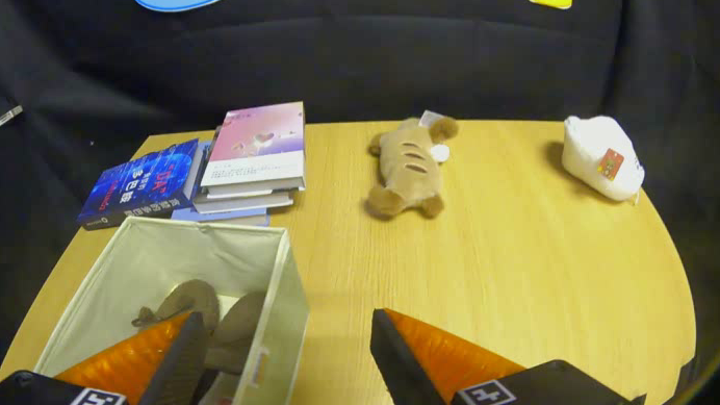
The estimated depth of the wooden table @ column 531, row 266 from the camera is 45.6 centimeters.
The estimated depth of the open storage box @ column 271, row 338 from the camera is 25.2 centimeters.
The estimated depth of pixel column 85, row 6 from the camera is 47.8 centimeters.
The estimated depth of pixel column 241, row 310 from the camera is 39.2 centimeters.
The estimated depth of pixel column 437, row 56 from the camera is 71.8 centimeters.
